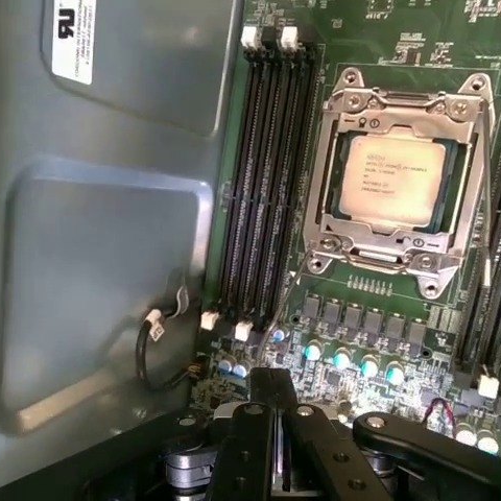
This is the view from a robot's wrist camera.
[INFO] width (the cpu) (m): 0.044
